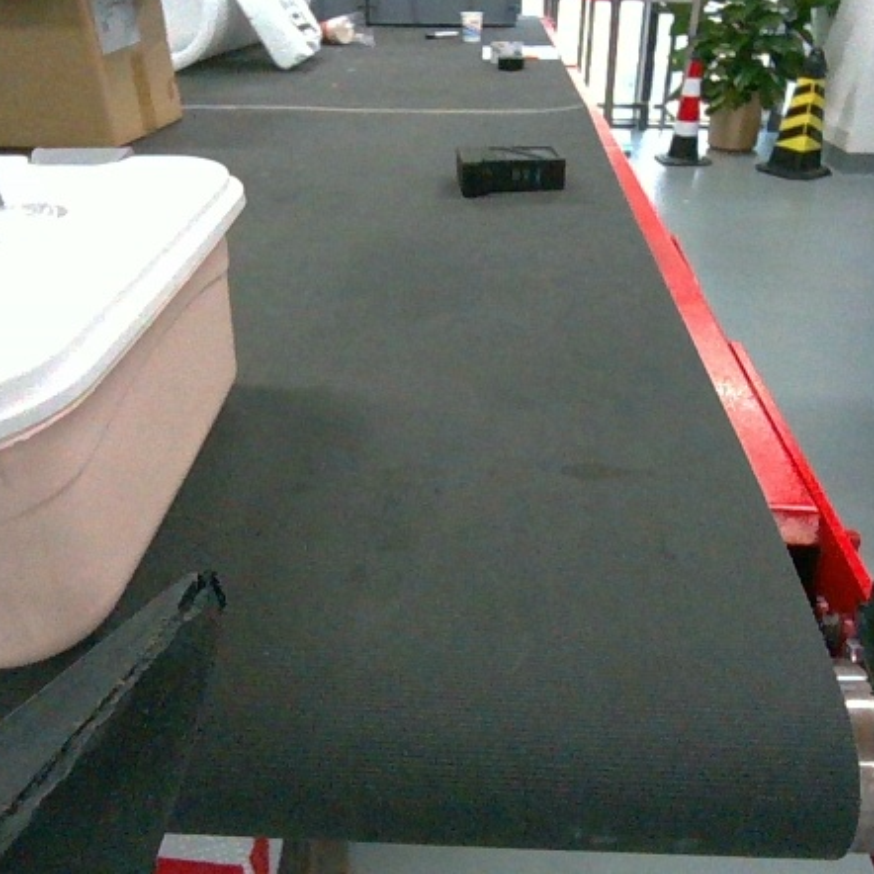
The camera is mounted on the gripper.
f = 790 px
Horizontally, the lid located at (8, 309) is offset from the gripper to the left.
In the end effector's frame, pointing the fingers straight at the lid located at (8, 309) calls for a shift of 198 mm left and 52 mm down.
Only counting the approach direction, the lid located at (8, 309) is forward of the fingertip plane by 221 mm.
